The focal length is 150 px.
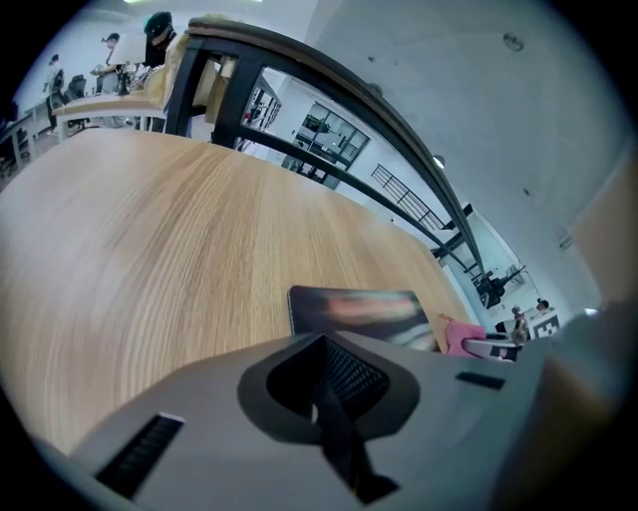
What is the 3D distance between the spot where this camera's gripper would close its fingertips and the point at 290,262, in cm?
6.8

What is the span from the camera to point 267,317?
0.101 m

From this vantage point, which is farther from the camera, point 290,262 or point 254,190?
point 254,190

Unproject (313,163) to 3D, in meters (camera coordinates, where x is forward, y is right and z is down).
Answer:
(0.398, -0.013, -0.275)

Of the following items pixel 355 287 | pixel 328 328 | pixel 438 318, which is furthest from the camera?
pixel 438 318

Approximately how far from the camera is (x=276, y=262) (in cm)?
13.5

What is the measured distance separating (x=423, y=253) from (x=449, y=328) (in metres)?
0.330

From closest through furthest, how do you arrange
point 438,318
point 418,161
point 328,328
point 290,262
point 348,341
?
point 348,341
point 328,328
point 290,262
point 438,318
point 418,161

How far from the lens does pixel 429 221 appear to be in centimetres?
507.5

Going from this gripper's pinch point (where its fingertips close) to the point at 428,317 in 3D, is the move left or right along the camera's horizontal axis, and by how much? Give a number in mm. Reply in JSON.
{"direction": "right", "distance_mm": 187}

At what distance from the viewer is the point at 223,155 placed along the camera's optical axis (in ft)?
0.672

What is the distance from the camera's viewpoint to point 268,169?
0.249 metres

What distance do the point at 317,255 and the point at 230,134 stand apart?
0.396 metres

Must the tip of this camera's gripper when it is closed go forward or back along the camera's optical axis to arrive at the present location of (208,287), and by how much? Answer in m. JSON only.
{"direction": "back", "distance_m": 0.020}

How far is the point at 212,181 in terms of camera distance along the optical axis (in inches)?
6.08

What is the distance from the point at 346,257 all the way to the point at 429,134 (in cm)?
653.3

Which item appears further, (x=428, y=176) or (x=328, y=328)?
(x=428, y=176)

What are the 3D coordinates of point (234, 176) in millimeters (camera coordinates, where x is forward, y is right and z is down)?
(183, -118, -115)

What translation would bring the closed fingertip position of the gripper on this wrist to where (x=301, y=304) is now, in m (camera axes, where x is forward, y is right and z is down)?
(0.010, -0.021, -0.014)

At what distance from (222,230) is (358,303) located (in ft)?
0.505

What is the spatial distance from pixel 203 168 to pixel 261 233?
0.459 feet

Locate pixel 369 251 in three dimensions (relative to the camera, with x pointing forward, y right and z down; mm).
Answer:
(247, 87, -10)

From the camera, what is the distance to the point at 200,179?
14.5 cm

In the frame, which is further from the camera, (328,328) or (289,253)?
(289,253)

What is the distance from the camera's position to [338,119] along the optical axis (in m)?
4.336

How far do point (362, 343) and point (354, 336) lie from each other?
13mm

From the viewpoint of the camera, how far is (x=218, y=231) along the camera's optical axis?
0.121m
